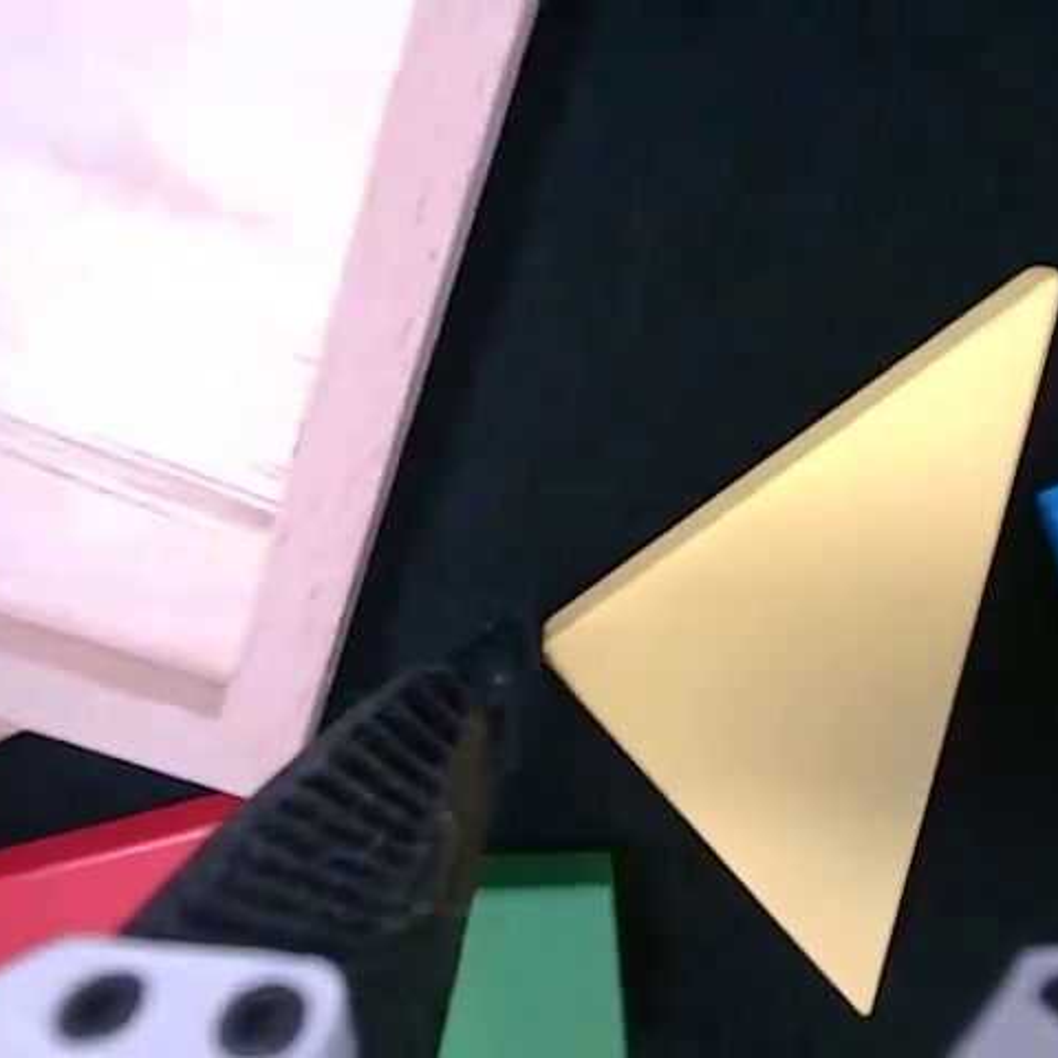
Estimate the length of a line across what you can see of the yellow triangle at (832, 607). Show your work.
True size ≈ 4.1 cm
Opposite edges: (635, 555), (969, 644)
Apparent size = √((969 − 635)² + (644 − 555)²) = 346 px
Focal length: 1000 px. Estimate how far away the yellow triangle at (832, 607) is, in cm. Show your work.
Depth = focal length × true size ÷ apparent size = 1000 × 4.1 ÷ 346 = 11.8 cm
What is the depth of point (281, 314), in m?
0.110
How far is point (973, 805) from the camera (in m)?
0.132
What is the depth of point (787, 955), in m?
0.142
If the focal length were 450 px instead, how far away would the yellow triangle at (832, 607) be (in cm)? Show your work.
Depth = focal length × true size ÷ apparent size = 450 × 4.1 ÷ 346 = 5.3 cm
